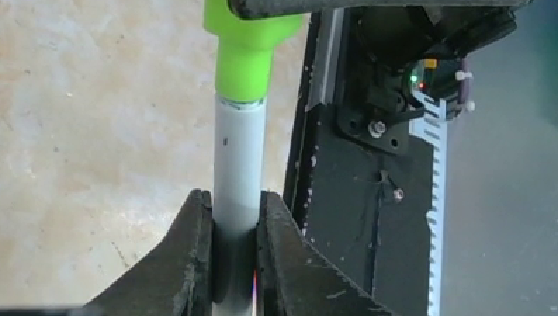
What's the camera-distance offset of the spot at pixel <401, 284> beyond the spot at pixel <121, 159>?

84mm

how far is the spot at pixel <401, 284> from the spot at pixel <517, 177> in real life

186mm

Along the optical axis, what's the offset from the spot at pixel <183, 302> to the spot at pixel <48, 190>?

257mm

